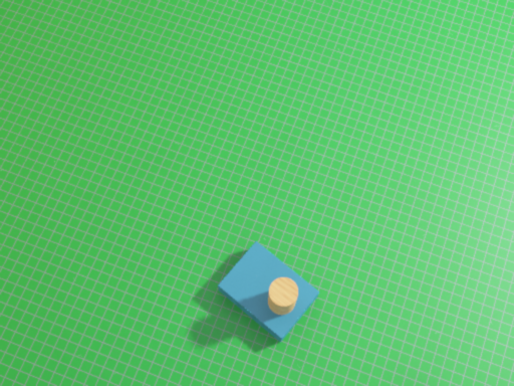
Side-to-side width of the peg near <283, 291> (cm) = 3
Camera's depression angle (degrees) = 70
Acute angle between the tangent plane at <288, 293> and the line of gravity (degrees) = 90
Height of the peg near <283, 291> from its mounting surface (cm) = 5
